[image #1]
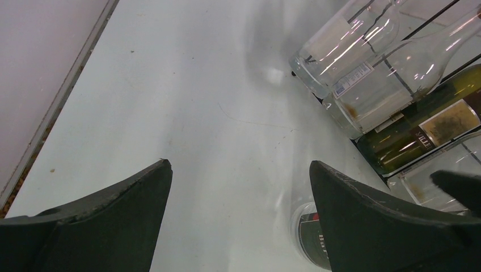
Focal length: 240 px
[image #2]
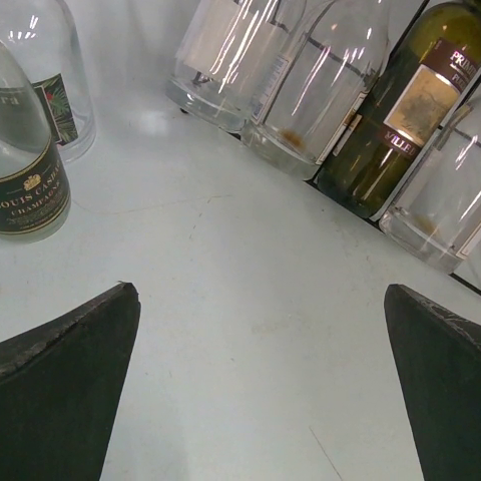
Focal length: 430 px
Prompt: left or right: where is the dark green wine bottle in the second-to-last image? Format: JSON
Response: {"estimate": "right"}

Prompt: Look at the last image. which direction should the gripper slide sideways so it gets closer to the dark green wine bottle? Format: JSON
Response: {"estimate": "right"}

